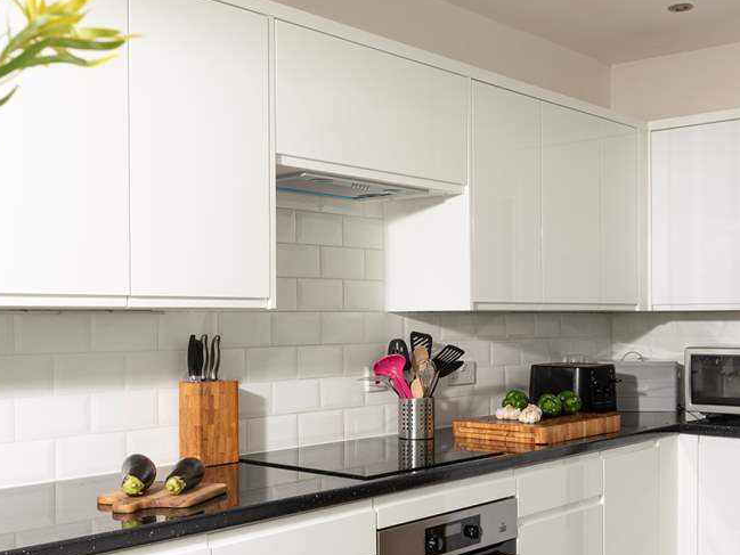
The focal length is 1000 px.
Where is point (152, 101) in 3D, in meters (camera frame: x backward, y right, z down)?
(-2.40, -0.52, -0.42)

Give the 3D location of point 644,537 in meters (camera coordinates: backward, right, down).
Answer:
(-3.65, 1.01, 0.96)

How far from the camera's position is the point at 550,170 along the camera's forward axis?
374 cm

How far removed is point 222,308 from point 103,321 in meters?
0.36

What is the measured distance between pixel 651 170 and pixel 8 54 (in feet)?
13.5

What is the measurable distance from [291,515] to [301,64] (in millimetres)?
1233

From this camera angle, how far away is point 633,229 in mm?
4247

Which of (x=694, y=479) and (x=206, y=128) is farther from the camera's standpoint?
(x=694, y=479)

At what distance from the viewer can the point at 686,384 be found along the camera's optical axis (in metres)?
4.08

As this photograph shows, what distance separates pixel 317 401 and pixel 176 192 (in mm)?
1110

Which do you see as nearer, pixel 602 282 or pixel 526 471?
pixel 526 471

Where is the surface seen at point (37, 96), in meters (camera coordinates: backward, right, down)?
(-2.17, -0.71, -0.39)

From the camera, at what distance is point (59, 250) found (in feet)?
7.27

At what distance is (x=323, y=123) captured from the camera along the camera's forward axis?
112 inches

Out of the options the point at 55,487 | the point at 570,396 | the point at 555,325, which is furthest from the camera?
the point at 555,325

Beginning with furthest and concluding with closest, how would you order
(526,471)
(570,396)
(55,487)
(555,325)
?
(555,325) → (570,396) → (526,471) → (55,487)

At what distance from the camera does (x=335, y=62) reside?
2885mm

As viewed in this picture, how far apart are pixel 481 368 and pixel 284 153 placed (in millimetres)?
1607

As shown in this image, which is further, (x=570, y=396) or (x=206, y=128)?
(x=570, y=396)

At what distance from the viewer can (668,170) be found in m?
4.26

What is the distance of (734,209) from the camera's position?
4067 millimetres

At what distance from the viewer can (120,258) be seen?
233 centimetres

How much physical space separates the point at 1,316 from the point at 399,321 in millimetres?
1549
